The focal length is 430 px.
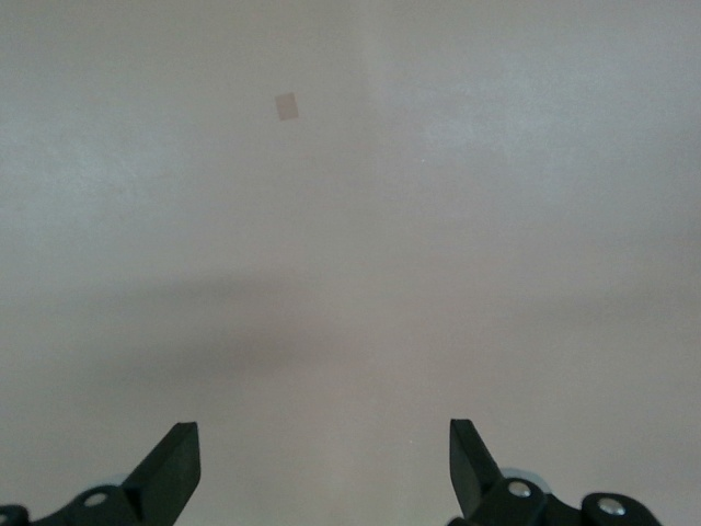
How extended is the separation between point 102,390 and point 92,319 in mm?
102

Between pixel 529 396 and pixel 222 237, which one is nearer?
pixel 222 237

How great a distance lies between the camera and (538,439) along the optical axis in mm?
593

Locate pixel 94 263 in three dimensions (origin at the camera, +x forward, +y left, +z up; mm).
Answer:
(547, 336, 5)

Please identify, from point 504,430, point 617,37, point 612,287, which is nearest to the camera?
point 617,37

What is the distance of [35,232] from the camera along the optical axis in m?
0.539

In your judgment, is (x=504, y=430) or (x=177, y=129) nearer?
(x=177, y=129)

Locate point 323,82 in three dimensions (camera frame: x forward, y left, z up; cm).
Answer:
(50.6, 3.6, 22.1)

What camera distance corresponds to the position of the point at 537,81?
1.657 ft

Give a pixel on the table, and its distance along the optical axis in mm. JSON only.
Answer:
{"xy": [323, 466], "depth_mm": 601}

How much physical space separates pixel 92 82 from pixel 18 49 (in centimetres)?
8.9

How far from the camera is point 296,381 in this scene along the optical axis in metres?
0.577

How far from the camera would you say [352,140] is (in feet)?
1.701

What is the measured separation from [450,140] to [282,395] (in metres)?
0.399

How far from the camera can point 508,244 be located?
54.2 centimetres

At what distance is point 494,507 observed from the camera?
99 millimetres

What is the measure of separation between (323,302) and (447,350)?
17.7 centimetres

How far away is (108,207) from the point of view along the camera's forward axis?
1.751 ft
